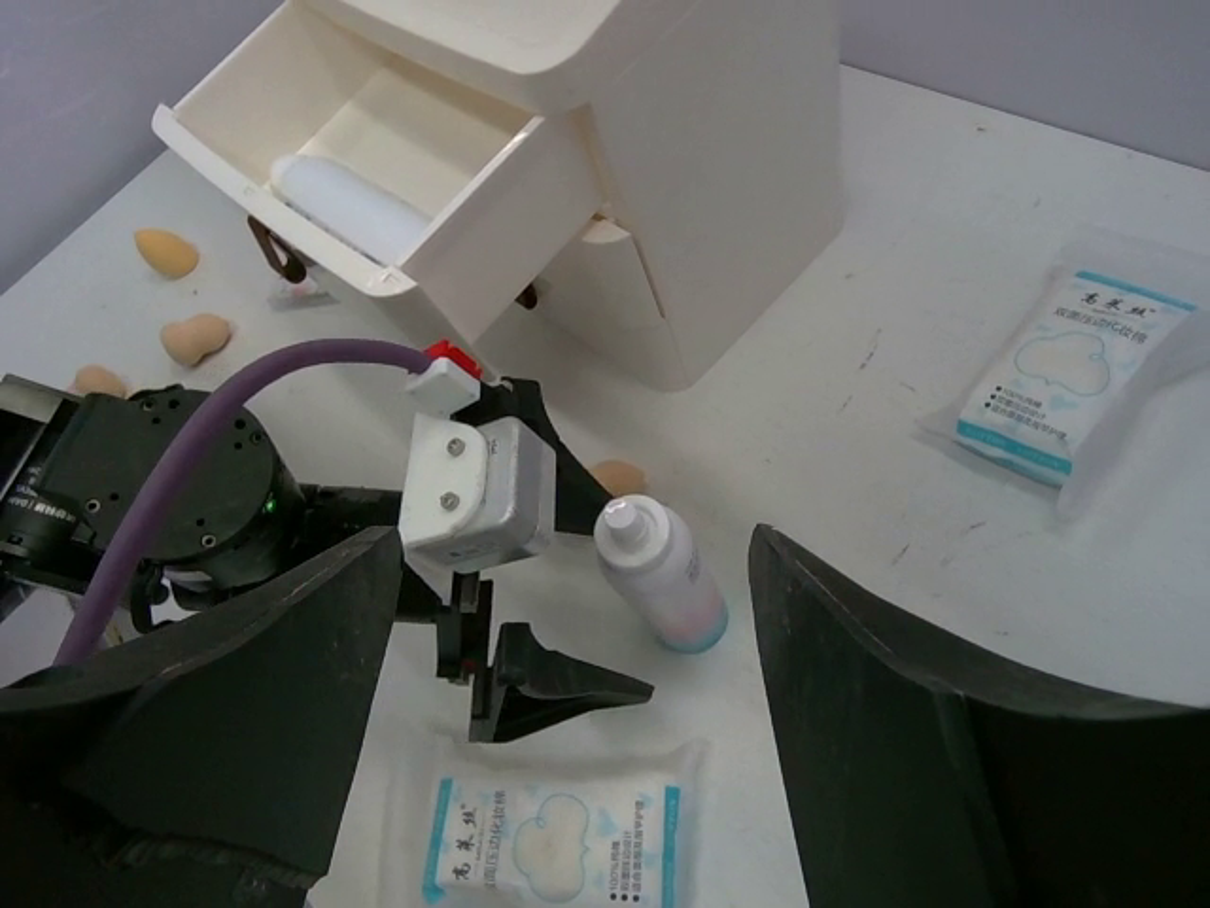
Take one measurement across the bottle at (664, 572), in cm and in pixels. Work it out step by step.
True size: about 3.9 cm
Opposite edges: (621, 594), (699, 555)
Apparent size = sqrt((699 - 621)^2 + (594 - 555)^2) = 87 px
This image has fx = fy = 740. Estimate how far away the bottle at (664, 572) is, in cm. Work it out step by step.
Distance = focal length * true size / apparent size = 740 * 3.9 / 87 = 33.2 cm
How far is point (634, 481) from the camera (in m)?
0.464
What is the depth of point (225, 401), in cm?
20.2
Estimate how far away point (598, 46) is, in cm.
29.9
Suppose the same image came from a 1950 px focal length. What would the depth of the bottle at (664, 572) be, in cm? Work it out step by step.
Distance = focal length * true size / apparent size = 1950 * 3.9 / 87 = 87.4 cm
